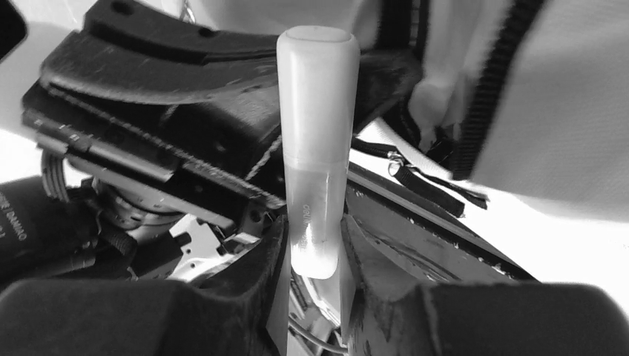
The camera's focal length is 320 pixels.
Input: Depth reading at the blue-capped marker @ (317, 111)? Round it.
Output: 4 in
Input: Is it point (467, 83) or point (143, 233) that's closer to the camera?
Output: Point (467, 83)
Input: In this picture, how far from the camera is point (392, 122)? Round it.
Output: 8 in
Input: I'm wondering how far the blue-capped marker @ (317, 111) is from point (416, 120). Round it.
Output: 5 in
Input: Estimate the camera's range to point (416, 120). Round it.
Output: 8 in
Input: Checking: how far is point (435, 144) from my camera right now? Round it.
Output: 8 in
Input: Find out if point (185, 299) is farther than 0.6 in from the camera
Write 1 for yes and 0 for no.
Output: 1
